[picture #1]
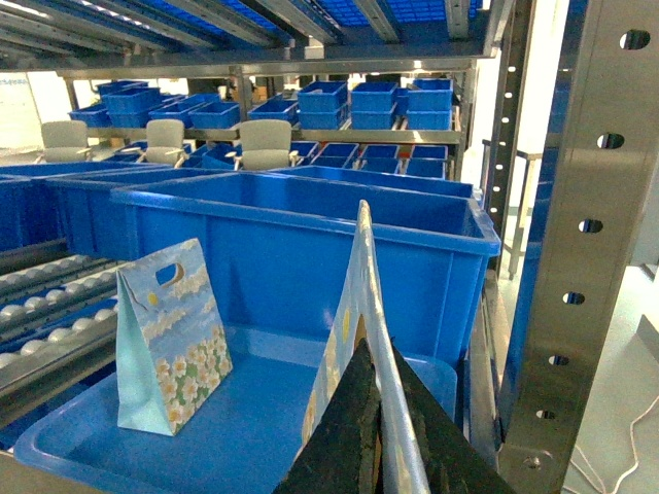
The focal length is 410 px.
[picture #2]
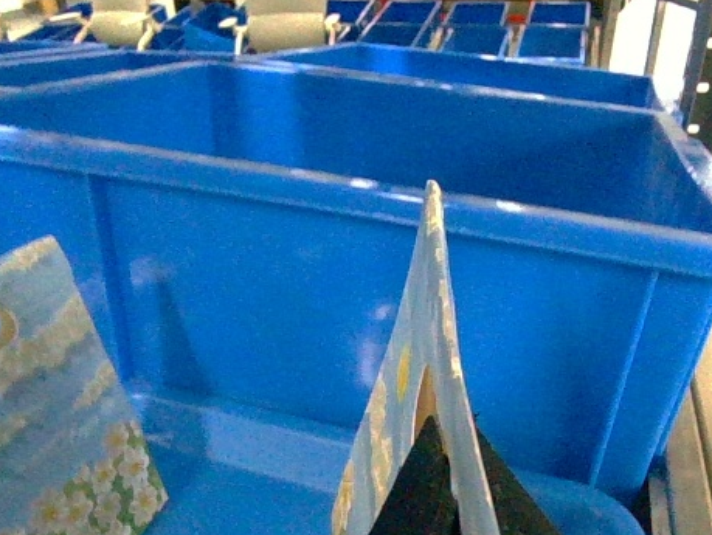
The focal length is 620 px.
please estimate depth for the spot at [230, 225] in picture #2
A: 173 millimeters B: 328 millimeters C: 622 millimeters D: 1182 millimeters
B
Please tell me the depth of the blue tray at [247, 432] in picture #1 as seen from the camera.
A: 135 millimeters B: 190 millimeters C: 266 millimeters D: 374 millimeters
D
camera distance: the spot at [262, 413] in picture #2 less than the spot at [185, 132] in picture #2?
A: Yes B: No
A
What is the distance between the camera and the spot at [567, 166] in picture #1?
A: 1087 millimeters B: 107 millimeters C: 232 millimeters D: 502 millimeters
C
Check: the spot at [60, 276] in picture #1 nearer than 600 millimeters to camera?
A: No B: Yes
A
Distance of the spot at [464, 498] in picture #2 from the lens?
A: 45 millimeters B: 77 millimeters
B
